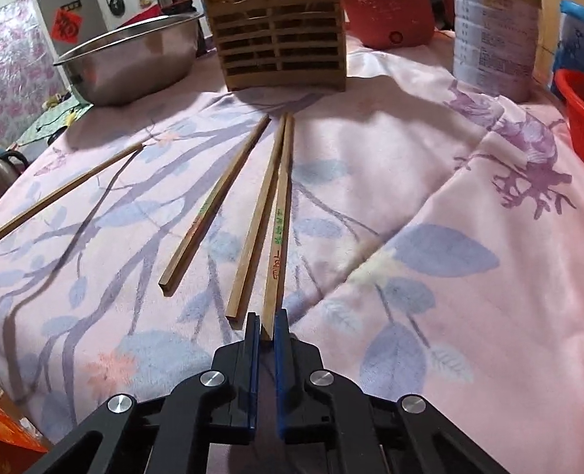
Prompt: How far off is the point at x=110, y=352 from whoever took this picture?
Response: about 116 millimetres

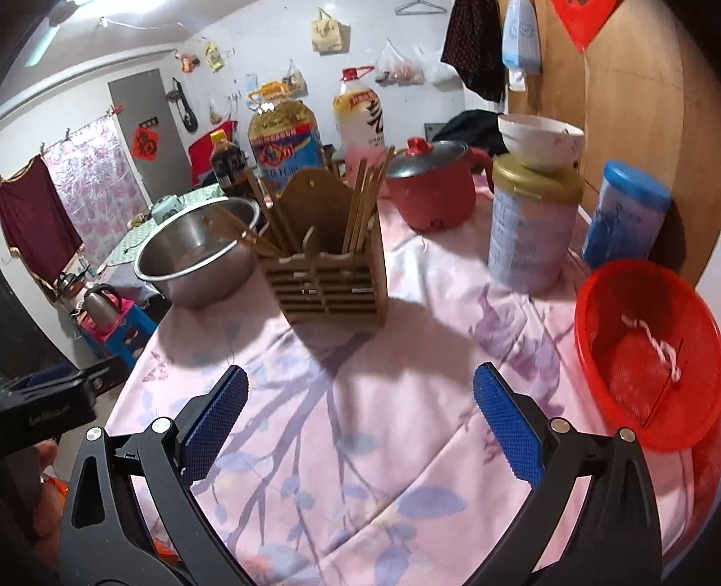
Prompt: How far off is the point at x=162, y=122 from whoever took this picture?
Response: about 2010 millimetres

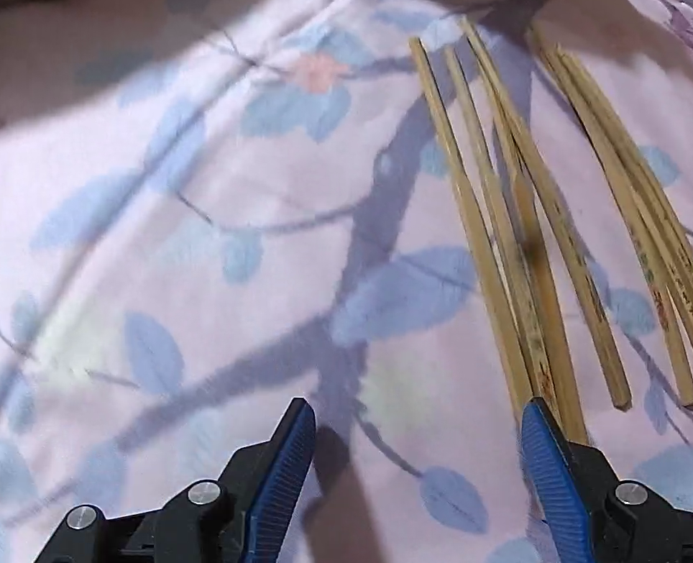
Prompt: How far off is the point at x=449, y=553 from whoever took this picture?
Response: about 115 millimetres

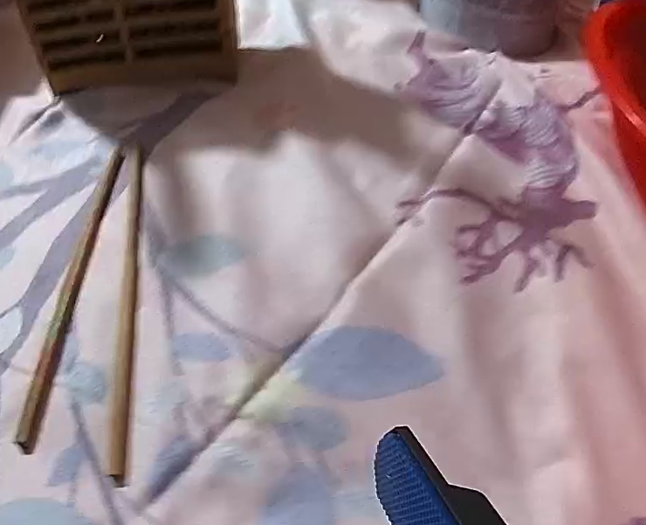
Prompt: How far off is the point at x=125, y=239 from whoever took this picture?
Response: about 267 millimetres

